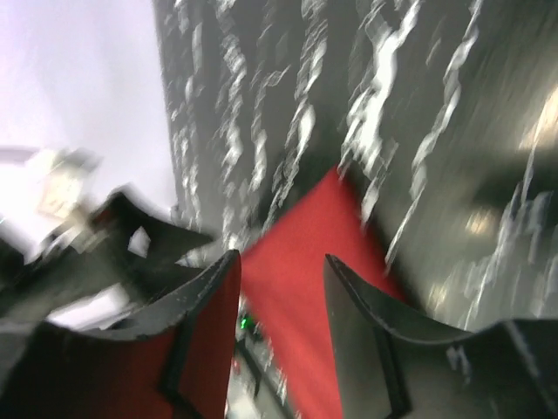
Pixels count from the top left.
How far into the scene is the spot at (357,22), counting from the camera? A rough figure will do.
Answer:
173 millimetres.
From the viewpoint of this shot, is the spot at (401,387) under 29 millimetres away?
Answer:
No.
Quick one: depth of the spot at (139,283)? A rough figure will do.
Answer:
313 millimetres.
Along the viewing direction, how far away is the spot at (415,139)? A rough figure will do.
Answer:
164 millimetres.
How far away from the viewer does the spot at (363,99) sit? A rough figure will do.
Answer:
185 millimetres.
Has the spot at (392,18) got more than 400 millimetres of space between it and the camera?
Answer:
No.
